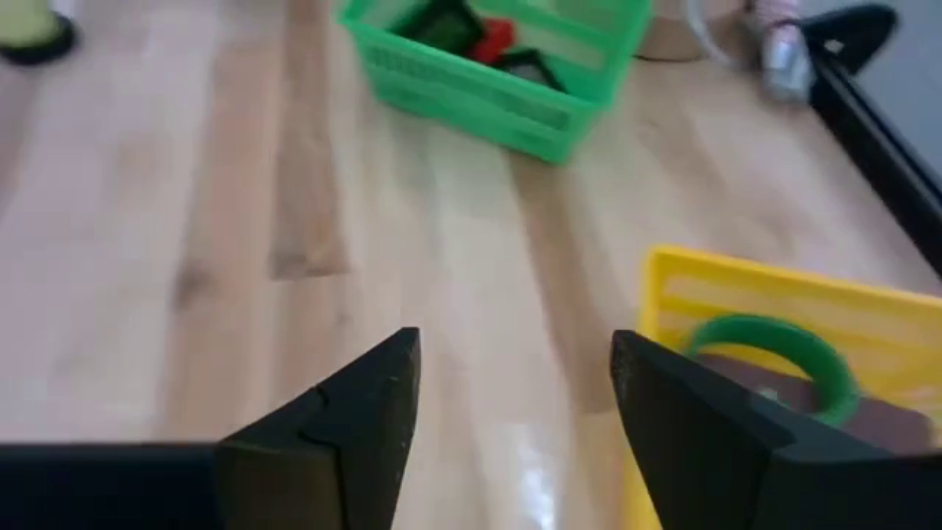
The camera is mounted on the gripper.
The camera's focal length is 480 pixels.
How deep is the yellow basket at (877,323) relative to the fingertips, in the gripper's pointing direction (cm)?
8.3

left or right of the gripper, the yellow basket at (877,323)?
right

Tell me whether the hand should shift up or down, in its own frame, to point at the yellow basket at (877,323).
down

